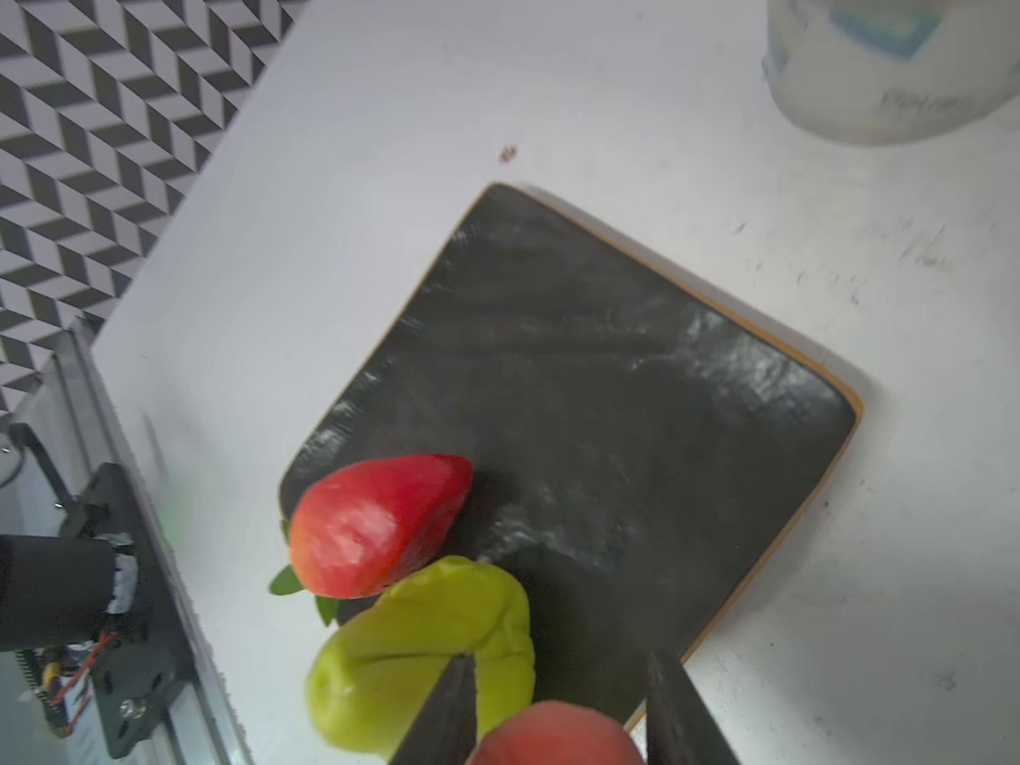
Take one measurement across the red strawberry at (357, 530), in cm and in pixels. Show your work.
Actual size ≈ 6.4 cm
Edge pixels: (288, 539), (455, 518)
Apparent size = √((455 - 288)² + (539 - 518)²) = 168 px
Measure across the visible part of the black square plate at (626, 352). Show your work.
Actual size ≈ 20.1 cm
Edge pixels: (388, 331), (746, 584)
Apparent size = √((746 - 388)² + (584 - 331)²) = 438 px
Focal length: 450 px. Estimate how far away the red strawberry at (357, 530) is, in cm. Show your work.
Depth = focal length · actual size / apparent size = 450 · 6.4 / 168 = 17.1 cm
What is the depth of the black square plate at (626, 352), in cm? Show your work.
Depth = focal length · actual size / apparent size = 450 · 20.1 / 438 = 20.7 cm
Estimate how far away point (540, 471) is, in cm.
19.2
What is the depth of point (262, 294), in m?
0.325
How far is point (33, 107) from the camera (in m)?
0.372
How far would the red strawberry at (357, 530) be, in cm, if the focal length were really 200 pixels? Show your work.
Depth = focal length · actual size / apparent size = 200 · 6.4 / 168 = 7.6 cm
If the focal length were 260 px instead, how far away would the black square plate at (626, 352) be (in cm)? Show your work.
Depth = focal length · actual size / apparent size = 260 · 20.1 / 438 = 11.9 cm
